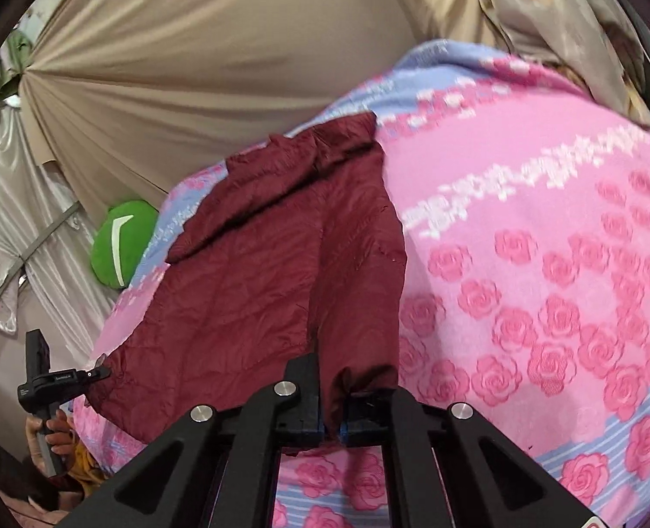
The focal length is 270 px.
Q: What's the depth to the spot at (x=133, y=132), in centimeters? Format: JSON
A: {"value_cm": 65}
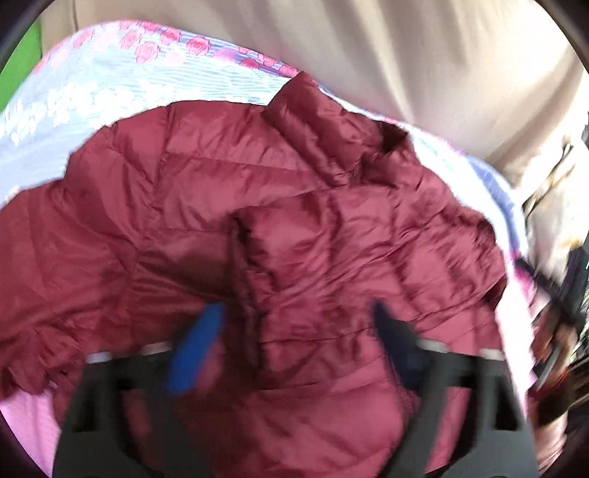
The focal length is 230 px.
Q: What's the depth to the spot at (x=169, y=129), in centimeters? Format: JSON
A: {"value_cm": 14}
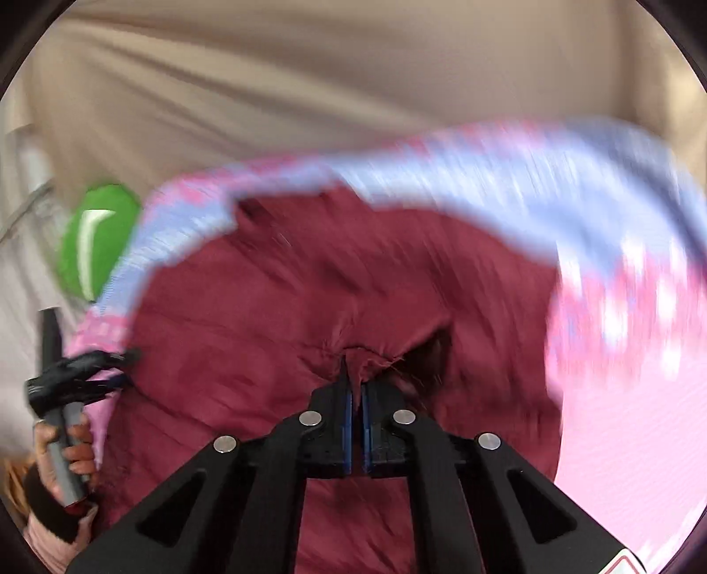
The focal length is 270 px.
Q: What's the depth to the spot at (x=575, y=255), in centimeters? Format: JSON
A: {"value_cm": 22}
